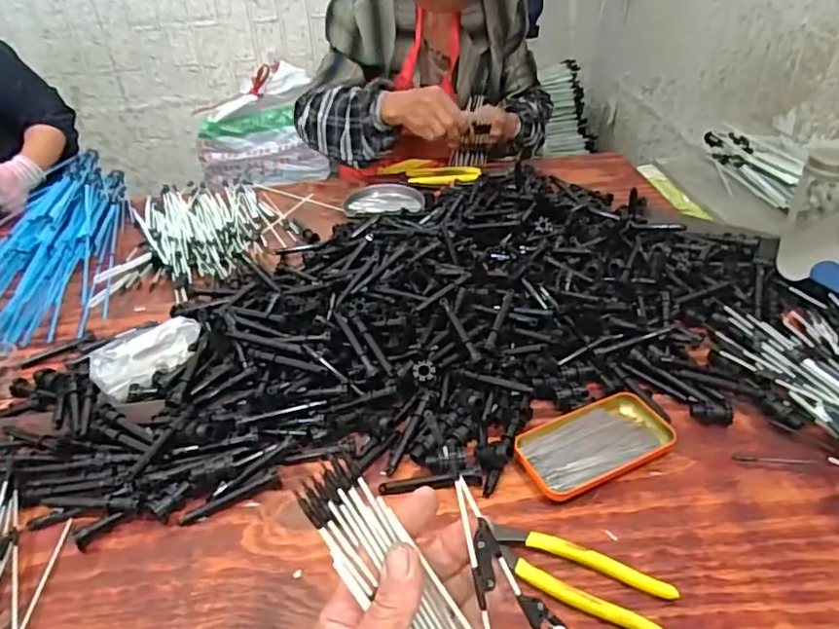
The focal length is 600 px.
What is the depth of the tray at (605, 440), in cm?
58.0
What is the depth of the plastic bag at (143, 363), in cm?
67.8
